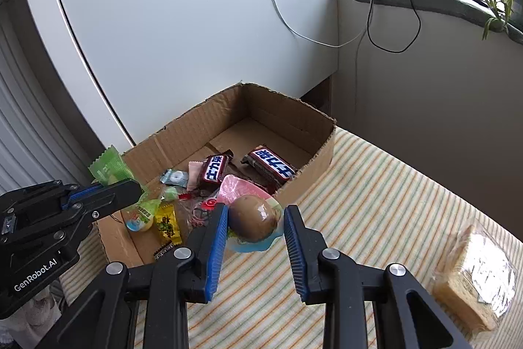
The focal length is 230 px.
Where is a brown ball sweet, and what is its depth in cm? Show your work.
Pixel: (253, 218)
Endpoints: (234, 200), (268, 235)
Apparent size = √((268 - 234)² + (235 - 200)²) = 49 px
True size ≈ 2.6 cm
Distance from the camera = focal length × true size / apparent size = 230 × 2.6 / 49 = 12.2 cm
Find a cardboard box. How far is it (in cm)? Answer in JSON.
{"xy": [243, 117], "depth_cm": 34.8}
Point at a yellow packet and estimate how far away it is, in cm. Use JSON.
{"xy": [165, 217], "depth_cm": 23.0}
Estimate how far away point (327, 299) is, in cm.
6.5
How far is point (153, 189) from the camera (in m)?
0.28
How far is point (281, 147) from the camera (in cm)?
29.7
